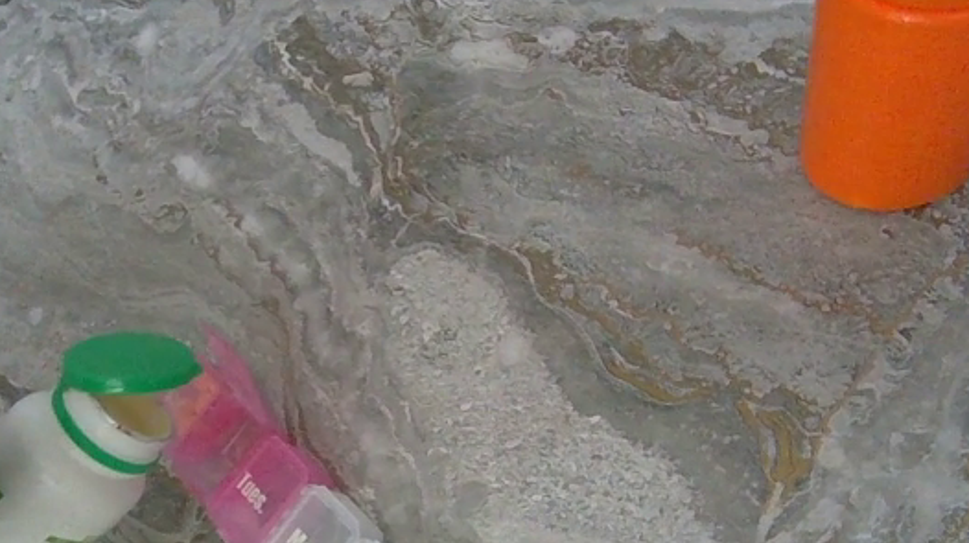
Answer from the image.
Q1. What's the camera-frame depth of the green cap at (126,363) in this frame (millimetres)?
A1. around 223 millimetres

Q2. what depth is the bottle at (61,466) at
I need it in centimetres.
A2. around 22 centimetres

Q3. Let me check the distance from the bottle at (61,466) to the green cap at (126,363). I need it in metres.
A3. around 0.04 metres

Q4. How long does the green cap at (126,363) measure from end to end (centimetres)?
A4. around 4 centimetres

